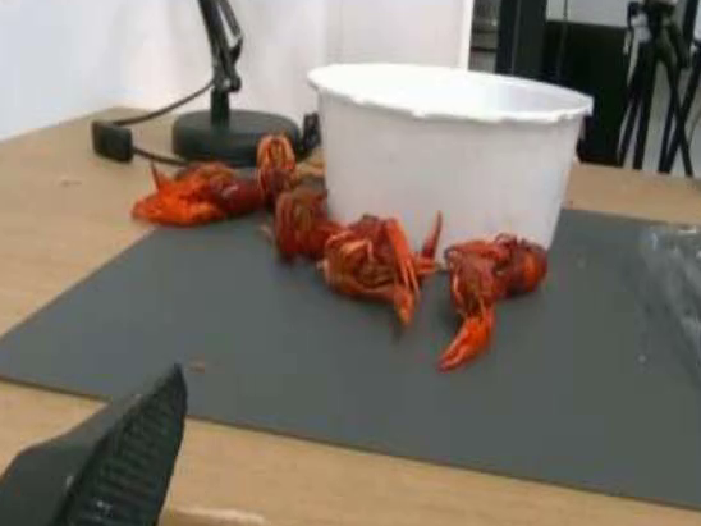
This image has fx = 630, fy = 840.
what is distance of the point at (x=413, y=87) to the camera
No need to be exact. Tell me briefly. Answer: Maybe 60 cm.
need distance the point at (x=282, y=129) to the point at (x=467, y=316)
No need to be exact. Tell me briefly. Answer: ~41 cm
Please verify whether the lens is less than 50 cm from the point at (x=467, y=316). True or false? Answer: true
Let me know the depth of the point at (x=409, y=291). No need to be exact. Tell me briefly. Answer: I'd estimate 37 cm.
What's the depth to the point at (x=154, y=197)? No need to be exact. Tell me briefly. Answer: Roughly 52 cm.
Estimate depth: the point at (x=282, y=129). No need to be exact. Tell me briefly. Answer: Somewhere near 72 cm.
